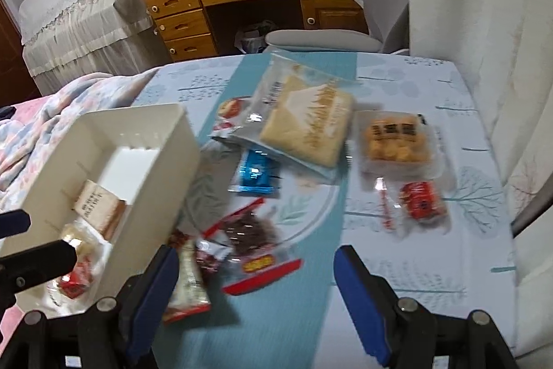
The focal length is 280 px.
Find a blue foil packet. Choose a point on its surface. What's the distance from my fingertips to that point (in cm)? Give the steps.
Where the fingertips would meet: pixel (258, 253), depth ≈ 12.9 cm
Blue foil packet: pixel (256, 174), depth ≈ 32.2 cm
Forward = object depth - fingertip depth = 32.2 - 12.9 = 19.3 cm
Right of the fingertips ≈ -0.2 cm
Down from the fingertips ≈ -4.0 cm
Total distance = √(forward² + right² + down²) = √(19.3² + (-0.2)² + (-4.0)²) = 19.7 cm
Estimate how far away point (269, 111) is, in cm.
32.2
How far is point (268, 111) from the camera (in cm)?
32.2
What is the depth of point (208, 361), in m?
0.227
